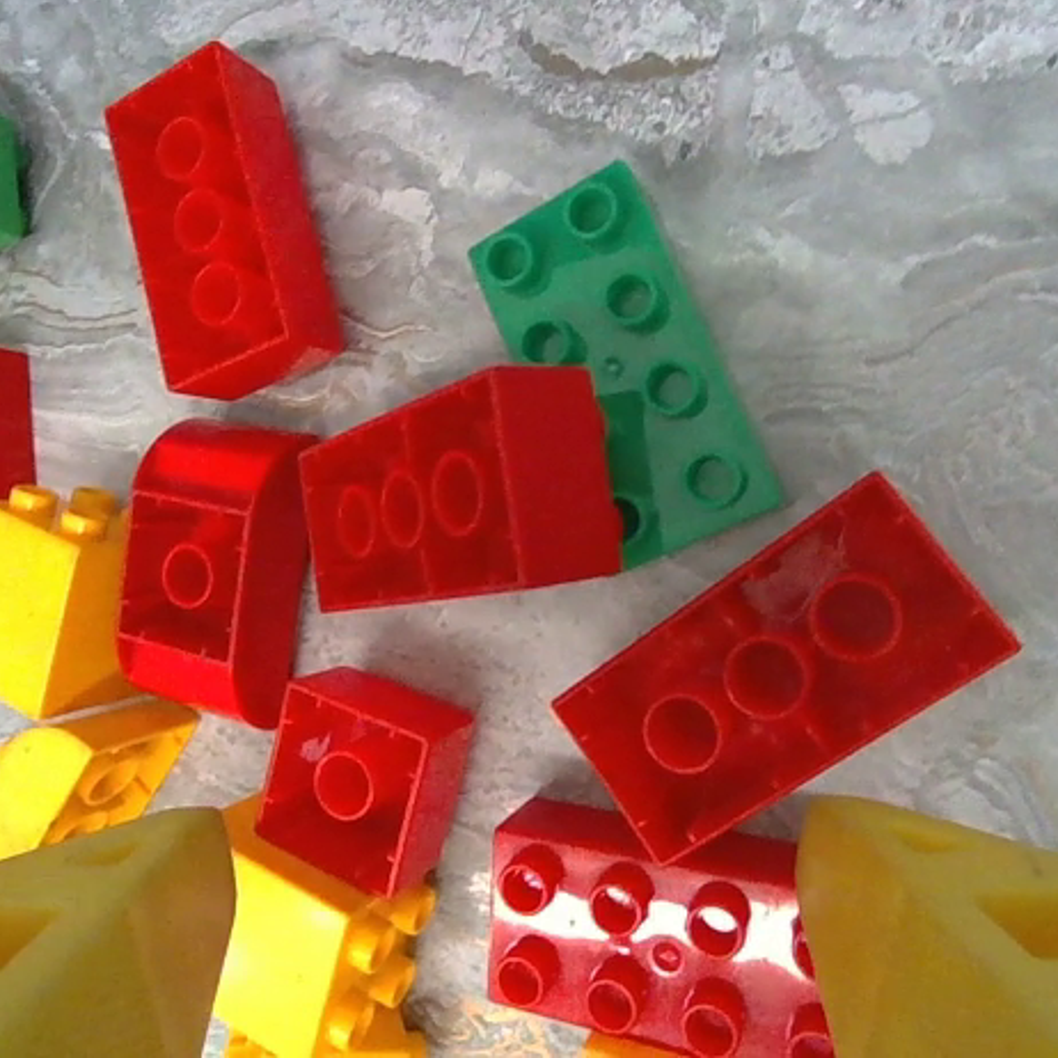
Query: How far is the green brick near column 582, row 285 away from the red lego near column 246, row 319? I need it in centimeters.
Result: 6.8 cm
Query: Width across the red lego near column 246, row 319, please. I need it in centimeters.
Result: 3.6 cm
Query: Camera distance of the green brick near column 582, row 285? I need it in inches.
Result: 5.9 in
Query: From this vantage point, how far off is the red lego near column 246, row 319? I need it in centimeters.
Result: 17.4 cm
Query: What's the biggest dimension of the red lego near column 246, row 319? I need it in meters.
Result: 0.067 m
